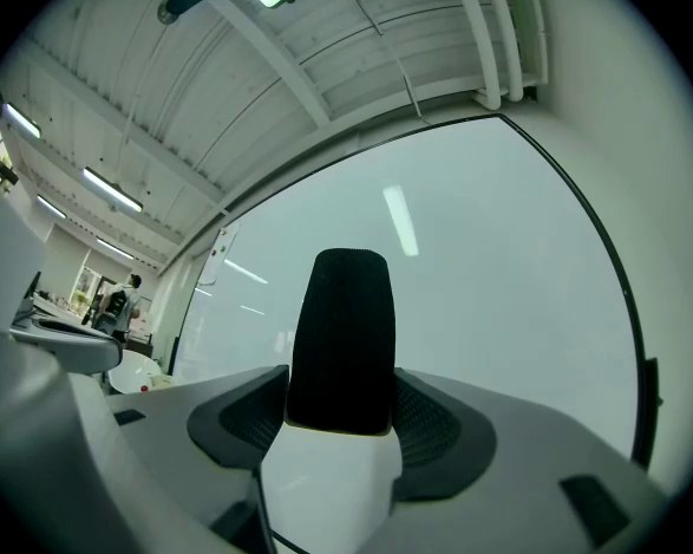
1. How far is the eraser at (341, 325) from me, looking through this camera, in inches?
around 4.0 inches
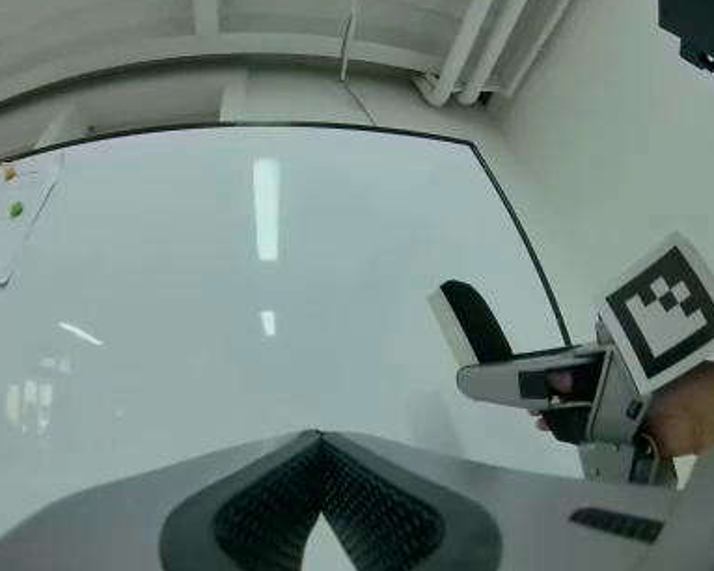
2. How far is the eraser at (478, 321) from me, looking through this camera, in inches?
around 9.9 inches
